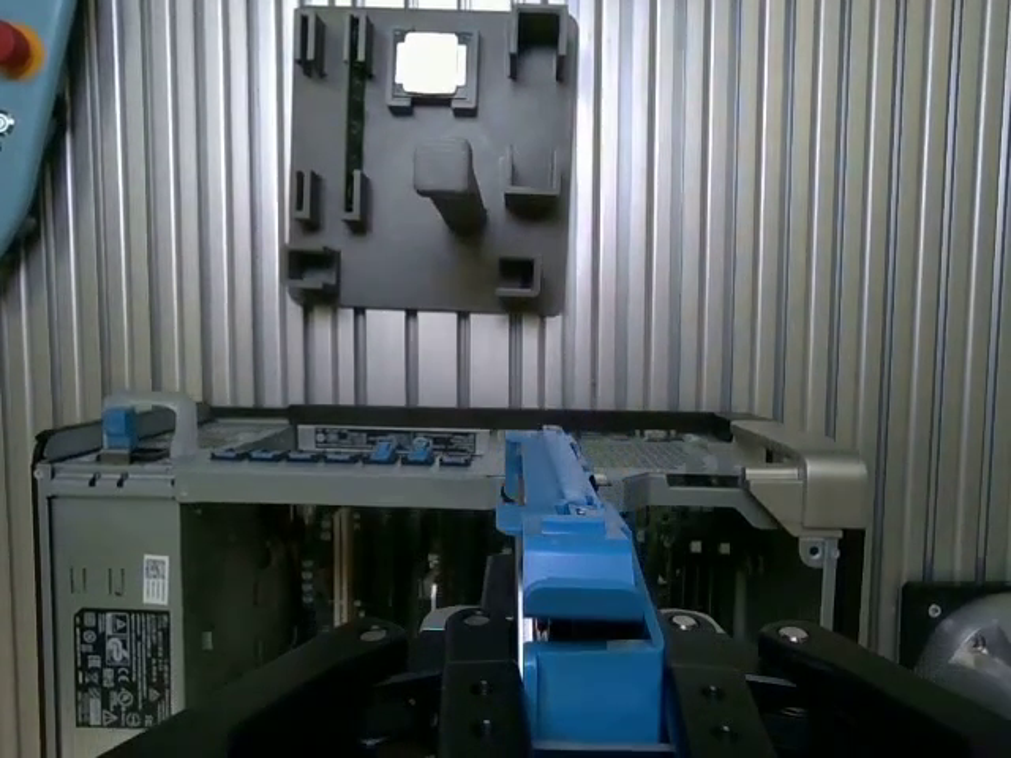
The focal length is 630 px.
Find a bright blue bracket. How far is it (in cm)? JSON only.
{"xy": [594, 690], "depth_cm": 9.8}
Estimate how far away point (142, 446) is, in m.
0.331
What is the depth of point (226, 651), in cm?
36.9
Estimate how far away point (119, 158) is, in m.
0.462
